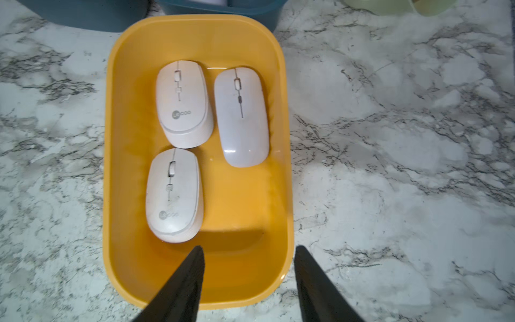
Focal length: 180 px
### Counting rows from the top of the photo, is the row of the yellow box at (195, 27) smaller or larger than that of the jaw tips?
The row number is smaller for the yellow box at (195, 27).

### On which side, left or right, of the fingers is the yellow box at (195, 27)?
Should be left.

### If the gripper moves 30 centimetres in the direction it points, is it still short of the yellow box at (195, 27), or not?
No.

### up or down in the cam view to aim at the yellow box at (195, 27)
Up, in the camera frame.

